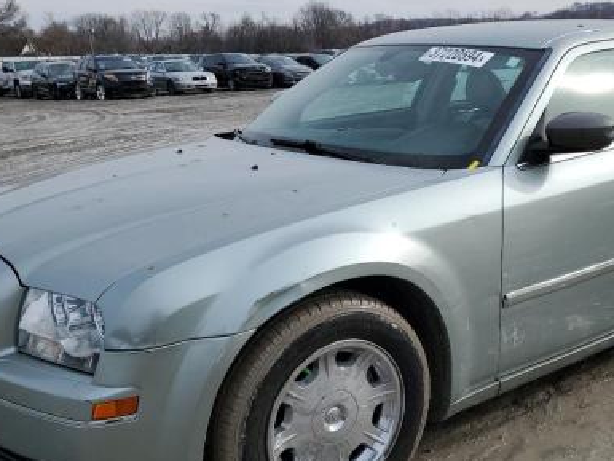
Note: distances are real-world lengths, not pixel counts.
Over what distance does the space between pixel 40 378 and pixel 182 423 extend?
42 centimetres

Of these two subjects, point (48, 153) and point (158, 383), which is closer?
point (158, 383)

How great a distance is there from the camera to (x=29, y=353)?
2549mm

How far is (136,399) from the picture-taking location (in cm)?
238

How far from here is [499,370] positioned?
316 centimetres

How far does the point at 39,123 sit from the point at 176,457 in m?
18.8

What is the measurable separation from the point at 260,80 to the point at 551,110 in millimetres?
31693

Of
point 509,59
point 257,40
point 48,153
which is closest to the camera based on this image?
point 509,59

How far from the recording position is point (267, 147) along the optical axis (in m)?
3.80

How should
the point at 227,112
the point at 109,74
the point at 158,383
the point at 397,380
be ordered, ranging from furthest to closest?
the point at 109,74 > the point at 227,112 > the point at 397,380 > the point at 158,383

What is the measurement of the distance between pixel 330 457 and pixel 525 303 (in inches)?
37.6

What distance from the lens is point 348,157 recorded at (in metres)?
3.44

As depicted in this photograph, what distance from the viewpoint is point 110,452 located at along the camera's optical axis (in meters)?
2.40

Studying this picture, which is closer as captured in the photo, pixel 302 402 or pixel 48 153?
pixel 302 402

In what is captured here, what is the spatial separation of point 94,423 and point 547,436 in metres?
1.86

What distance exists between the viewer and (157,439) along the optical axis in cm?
242

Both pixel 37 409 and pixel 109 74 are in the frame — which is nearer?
pixel 37 409

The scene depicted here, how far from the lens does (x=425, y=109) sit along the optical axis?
11.8 ft

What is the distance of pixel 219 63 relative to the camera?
35.9m

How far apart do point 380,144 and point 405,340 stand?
0.97 m

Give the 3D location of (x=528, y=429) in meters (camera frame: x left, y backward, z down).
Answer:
(-0.92, -3.39, 0.83)

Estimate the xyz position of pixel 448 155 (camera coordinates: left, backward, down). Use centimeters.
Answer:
(-55, -321, -29)

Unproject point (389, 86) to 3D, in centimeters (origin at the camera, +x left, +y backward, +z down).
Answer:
(-39, -391, -66)
